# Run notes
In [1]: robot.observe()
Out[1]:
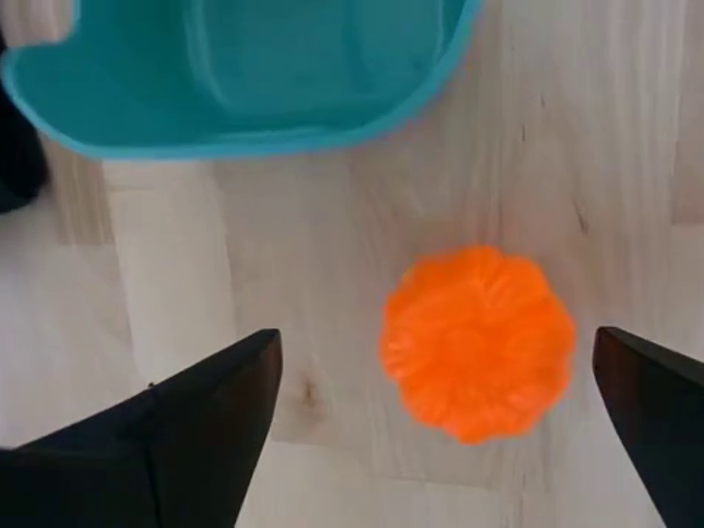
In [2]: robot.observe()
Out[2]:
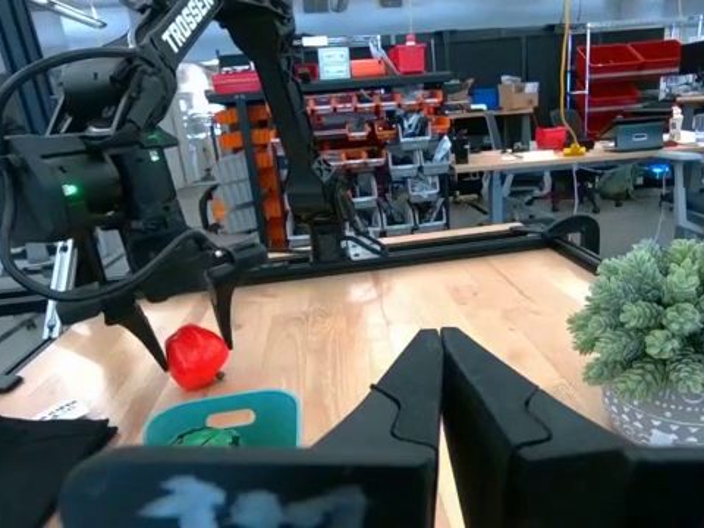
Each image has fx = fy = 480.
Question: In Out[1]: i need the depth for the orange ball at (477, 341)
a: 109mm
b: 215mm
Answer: a

